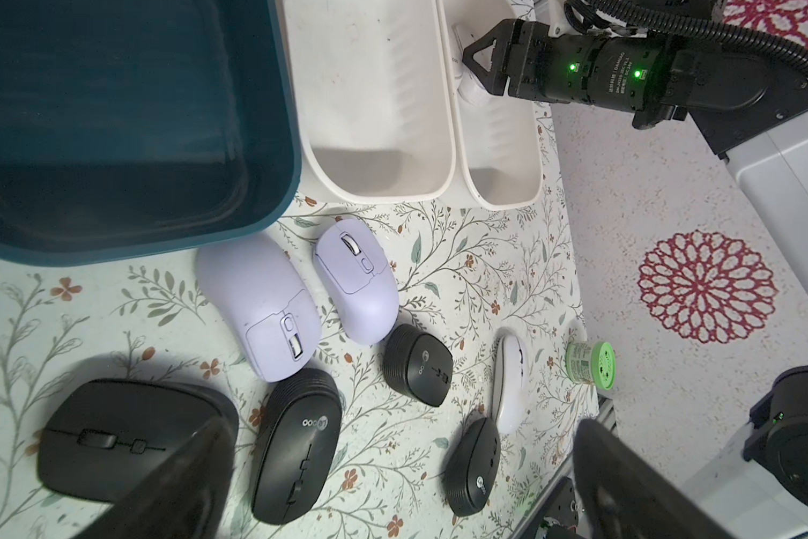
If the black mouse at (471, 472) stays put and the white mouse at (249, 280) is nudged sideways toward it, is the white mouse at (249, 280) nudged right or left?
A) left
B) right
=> B
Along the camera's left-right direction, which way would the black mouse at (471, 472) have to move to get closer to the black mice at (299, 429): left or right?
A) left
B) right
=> A
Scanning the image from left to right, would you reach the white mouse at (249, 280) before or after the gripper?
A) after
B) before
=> B
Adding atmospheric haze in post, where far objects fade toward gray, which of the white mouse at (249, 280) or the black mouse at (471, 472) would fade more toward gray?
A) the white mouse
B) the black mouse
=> B
